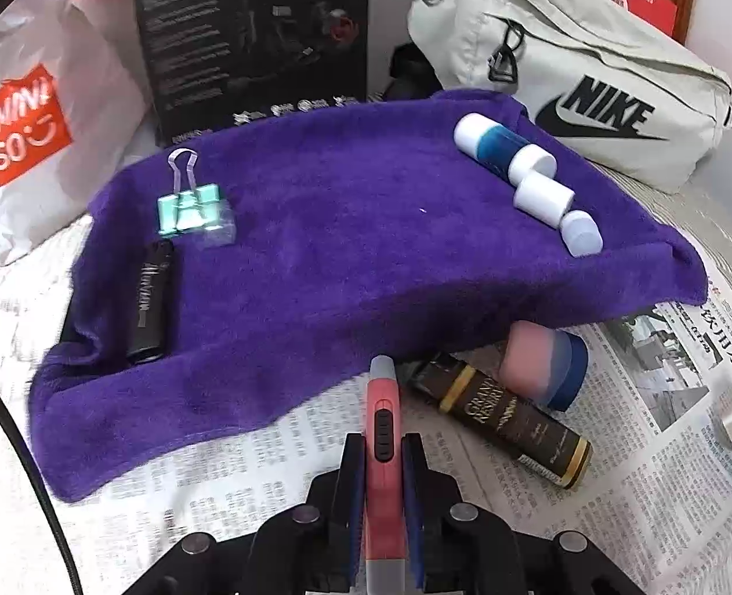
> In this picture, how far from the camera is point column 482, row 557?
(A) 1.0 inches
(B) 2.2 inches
(B)
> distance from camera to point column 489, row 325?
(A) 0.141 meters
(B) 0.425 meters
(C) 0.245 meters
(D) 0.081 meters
(A)
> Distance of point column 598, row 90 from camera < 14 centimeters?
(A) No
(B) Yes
(A)
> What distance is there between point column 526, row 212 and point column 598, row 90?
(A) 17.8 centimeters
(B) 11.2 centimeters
(A)
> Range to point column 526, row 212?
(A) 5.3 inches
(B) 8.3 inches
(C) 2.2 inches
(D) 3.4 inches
(B)
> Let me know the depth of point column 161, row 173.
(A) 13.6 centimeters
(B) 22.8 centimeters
(B)
